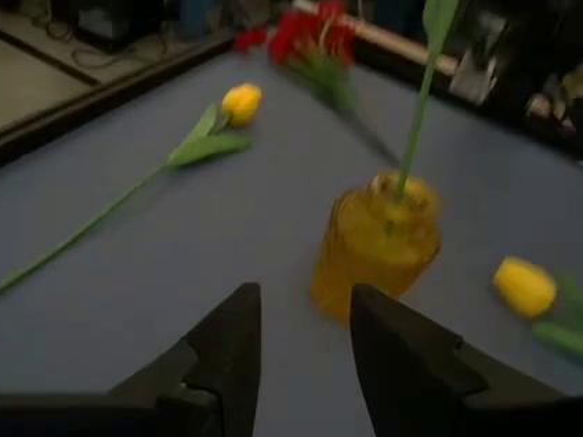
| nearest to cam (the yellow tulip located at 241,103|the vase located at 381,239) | the vase |
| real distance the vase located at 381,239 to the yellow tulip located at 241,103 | 253 mm |
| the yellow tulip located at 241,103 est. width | 34 mm |
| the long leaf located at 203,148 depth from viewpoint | 420 mm |
